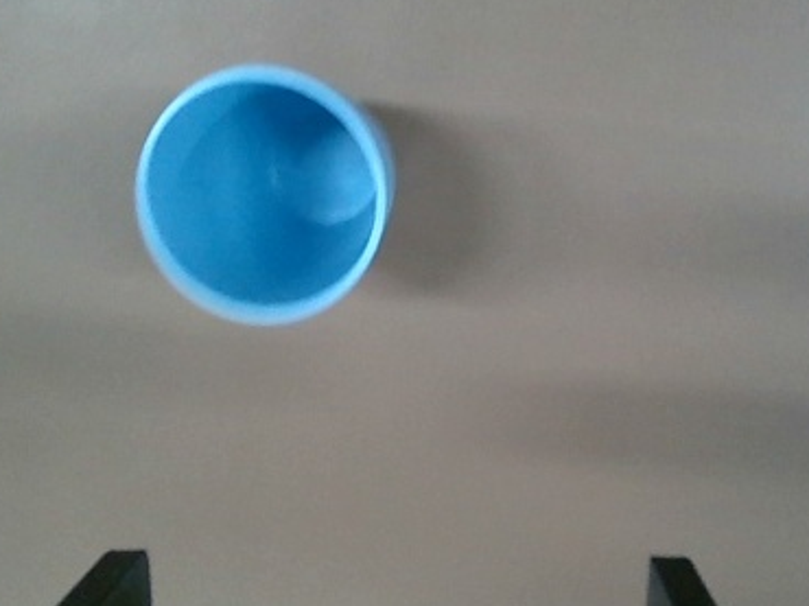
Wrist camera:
left or right from the gripper to the sky-blue cup at (x=265, y=176): Left.
the sky-blue cup at (x=265, y=176) vertical alignment error from the gripper's centerline, hand camera: Up by 3.0 inches.
remaining gripper advance to the sky-blue cup at (x=265, y=176): 7.9 inches.
